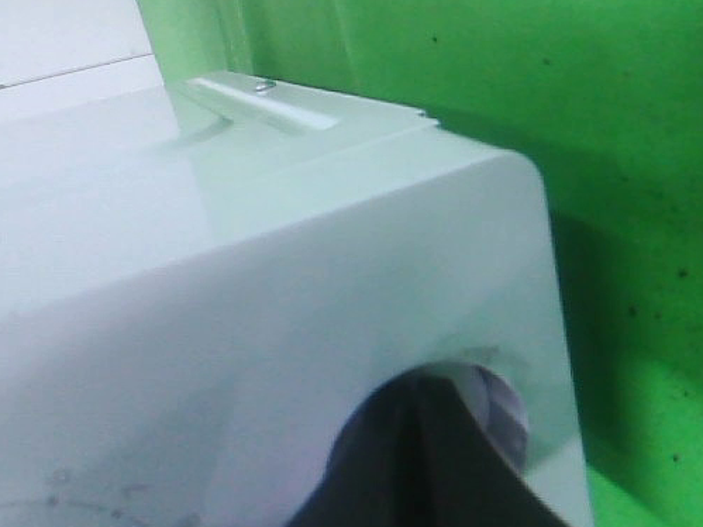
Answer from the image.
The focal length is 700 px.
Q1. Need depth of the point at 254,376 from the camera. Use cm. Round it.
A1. That's 10 centimetres.

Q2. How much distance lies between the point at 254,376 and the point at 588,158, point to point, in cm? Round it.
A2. Roughly 6 centimetres.

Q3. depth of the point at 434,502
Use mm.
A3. About 81 millimetres.

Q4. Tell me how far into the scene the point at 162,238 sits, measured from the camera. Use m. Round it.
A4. 0.10 metres from the camera.

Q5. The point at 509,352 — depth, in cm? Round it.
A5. It's about 11 centimetres away.

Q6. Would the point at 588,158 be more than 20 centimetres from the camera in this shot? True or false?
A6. False

